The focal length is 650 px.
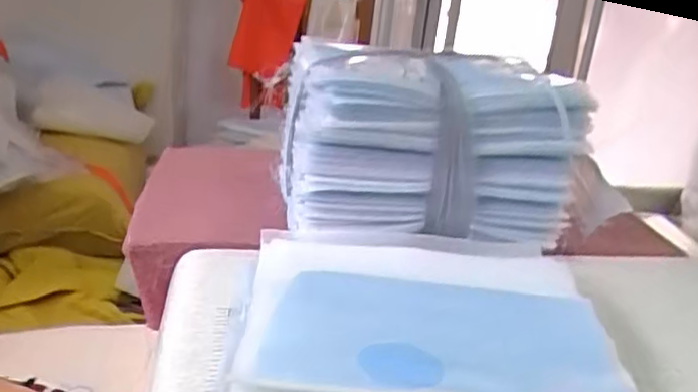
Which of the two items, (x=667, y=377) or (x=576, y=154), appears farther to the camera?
(x=576, y=154)

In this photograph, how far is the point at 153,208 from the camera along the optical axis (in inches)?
29.40

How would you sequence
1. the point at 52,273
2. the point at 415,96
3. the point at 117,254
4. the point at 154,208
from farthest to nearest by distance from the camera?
the point at 117,254 → the point at 52,273 → the point at 154,208 → the point at 415,96

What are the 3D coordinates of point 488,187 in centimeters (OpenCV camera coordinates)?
(11.5, -0.7, 53.7)

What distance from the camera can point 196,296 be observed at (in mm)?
485

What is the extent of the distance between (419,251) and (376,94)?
0.13 metres

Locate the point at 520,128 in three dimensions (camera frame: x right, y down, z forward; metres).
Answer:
(0.140, -0.055, 0.531)

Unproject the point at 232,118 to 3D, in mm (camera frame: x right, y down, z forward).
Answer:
(-392, -263, 2197)

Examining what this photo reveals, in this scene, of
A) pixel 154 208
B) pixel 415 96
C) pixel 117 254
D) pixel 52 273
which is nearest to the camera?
pixel 415 96

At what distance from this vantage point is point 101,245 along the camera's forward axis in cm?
167.8

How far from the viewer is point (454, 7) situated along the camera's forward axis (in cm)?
170.4

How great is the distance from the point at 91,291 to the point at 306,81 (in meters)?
1.20

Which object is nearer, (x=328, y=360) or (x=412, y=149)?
(x=328, y=360)

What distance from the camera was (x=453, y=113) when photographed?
0.52m

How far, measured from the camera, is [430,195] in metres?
0.54

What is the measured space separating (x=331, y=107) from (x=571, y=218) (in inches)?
9.29

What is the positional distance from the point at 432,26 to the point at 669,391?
4.825 feet

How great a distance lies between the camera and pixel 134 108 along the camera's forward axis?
2059 mm

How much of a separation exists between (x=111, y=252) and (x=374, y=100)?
1.36 m

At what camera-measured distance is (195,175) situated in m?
0.72

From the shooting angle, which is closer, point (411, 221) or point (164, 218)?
point (411, 221)

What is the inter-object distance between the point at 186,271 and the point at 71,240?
51.22 inches

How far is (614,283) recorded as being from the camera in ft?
1.71
